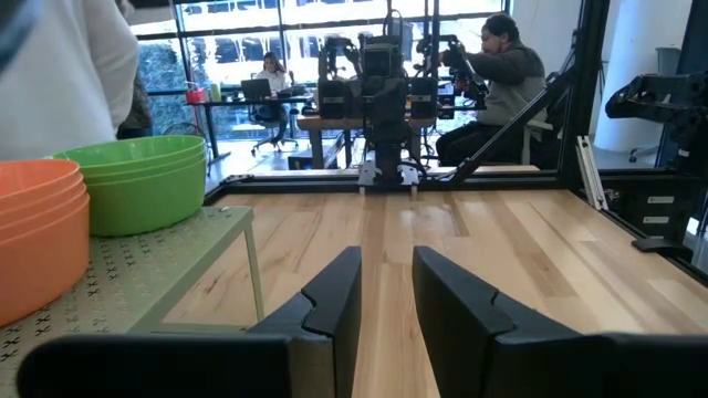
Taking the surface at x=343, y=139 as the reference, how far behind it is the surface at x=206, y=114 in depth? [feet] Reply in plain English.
The distance from the camera to the surface at x=206, y=114 exceeds that to the surface at x=343, y=139 by 4.1 feet.
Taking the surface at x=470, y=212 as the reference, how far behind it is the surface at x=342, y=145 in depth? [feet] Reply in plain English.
The distance from the camera to the surface at x=342, y=145 exceeds that to the surface at x=470, y=212 by 9.0 feet.
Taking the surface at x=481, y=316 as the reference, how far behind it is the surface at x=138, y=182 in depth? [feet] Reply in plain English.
The distance from the camera to the surface at x=138, y=182 exceeds that to the surface at x=481, y=316 by 0.6 feet.
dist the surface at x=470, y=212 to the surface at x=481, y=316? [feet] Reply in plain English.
Taking depth into account, the surface at x=470, y=212 and the surface at x=481, y=316 are 2.0 feet apart.
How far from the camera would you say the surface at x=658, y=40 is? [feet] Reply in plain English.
In camera coordinates, the surface at x=658, y=40 has a depth of 11.1 feet.
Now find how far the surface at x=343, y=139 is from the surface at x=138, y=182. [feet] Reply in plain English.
Measured point to point, the surface at x=138, y=182 and the surface at x=343, y=139 are 10.4 feet apart.
